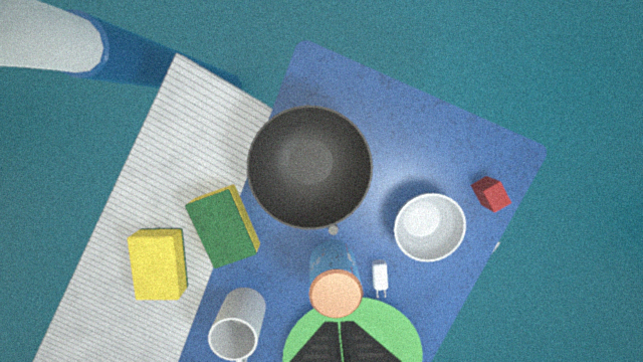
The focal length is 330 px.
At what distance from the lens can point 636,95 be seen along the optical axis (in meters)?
1.32

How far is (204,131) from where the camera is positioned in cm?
50.4

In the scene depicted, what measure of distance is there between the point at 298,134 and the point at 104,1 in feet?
3.93

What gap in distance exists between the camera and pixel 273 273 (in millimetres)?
556

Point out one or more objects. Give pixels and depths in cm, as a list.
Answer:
- bowl (309, 167): 51.4 cm
- sponge (223, 226): 49.5 cm
- block (490, 193): 48.8 cm
- can (335, 280): 44.0 cm
- charger (380, 275): 53.5 cm
- cap (333, 229): 52.1 cm

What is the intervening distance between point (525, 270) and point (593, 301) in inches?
14.53

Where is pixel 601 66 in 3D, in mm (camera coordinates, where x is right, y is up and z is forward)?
(1101, 449, 1290)

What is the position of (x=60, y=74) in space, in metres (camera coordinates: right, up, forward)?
(-1.003, 0.408, 1.262)

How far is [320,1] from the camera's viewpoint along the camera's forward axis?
4.009 ft

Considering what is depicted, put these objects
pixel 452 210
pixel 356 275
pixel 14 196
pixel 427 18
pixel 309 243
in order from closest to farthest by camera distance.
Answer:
1. pixel 356 275
2. pixel 452 210
3. pixel 309 243
4. pixel 427 18
5. pixel 14 196

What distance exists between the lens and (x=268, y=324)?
0.58m

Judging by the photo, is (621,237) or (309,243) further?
(621,237)

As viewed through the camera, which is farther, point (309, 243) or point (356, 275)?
point (309, 243)

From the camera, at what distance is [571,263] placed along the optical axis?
1471 mm

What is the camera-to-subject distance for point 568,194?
1401mm

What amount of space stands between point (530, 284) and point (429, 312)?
3.976 feet

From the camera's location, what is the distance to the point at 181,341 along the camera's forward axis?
0.58m

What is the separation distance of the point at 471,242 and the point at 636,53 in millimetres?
1362
